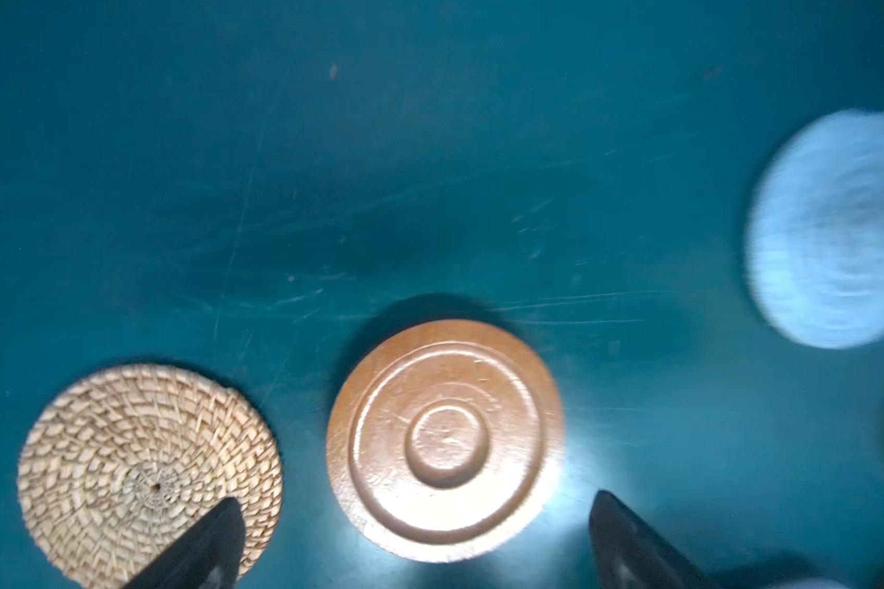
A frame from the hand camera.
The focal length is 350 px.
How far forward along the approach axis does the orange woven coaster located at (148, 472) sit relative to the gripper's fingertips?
0.043 m
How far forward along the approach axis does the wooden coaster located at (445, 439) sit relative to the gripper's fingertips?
0.057 m
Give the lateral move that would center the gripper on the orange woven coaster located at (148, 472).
Left 0.113 m
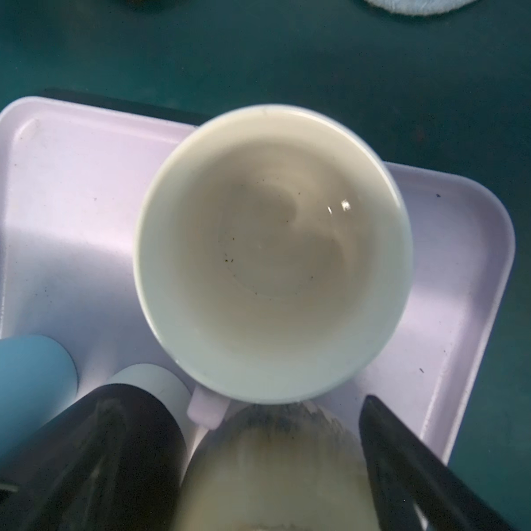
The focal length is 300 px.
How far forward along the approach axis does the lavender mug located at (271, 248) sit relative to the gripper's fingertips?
0.093 m
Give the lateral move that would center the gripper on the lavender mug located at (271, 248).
Right 0.024 m
